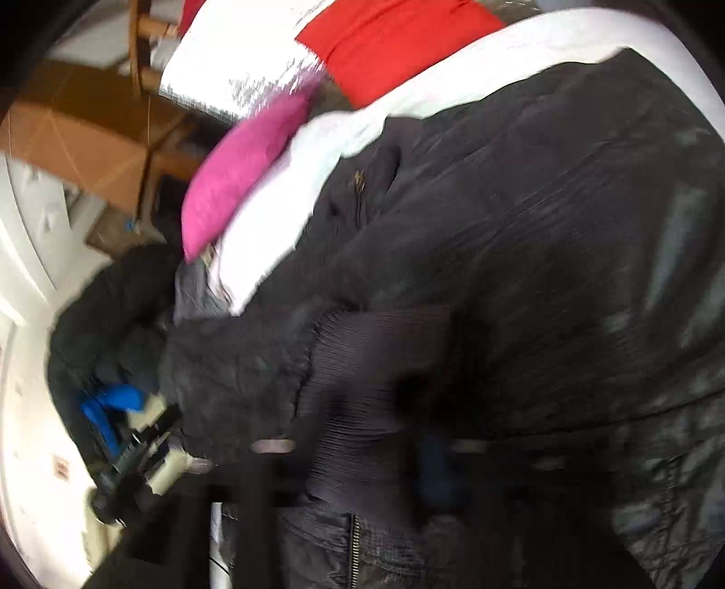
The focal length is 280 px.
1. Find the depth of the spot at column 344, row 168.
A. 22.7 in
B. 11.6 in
B.
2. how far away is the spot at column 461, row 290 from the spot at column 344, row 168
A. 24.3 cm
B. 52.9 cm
A.
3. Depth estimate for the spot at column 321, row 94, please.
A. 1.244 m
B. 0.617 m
B.
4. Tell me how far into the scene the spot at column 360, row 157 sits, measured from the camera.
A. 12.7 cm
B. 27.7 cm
B.
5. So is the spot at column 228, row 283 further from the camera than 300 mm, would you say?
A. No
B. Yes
B.
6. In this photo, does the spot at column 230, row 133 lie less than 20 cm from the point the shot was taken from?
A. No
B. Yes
A.
